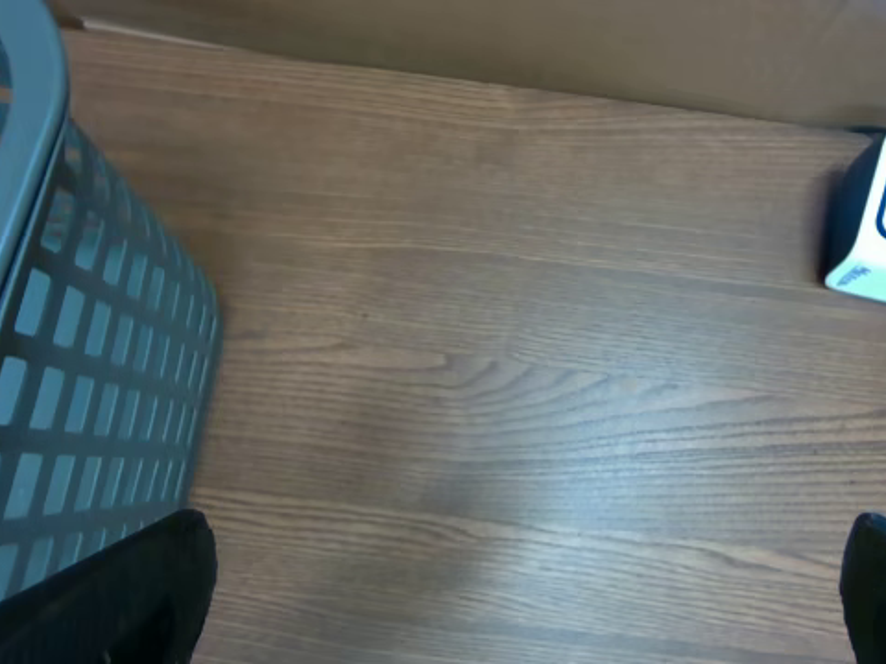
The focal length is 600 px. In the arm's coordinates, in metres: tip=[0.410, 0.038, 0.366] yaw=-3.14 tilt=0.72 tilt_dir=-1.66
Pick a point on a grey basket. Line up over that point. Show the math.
Grey basket: at (72, 310)
Spot straight below the gripper: (482, 505)
Gap right in the image ≈ -0.195 m
Gap up in the image ≈ 0.087 m
Image right, in the arm's axes = (cos(yaw), sin(yaw)) = (cos(-3.14), sin(-3.14)) = (-1.000, -0.002)
Image up, in the arm's axes = (-sin(yaw), cos(yaw)) = (0.002, -1.000)
Move = gap right × image right + gap up × image up = -0.195 × (-1.000, -0.002) + 0.087 × (0.002, -1.000) = (0.195, -0.087) m
Target = tip + move = (0.410, 0.038) + (0.195, -0.087) = (0.605, -0.049) m
Distance to move = √(0.195² + (-0.087)²) = 0.214 m
Lined up before moving (within 0.02 m)? 0.214 ≥ 0.02, so no
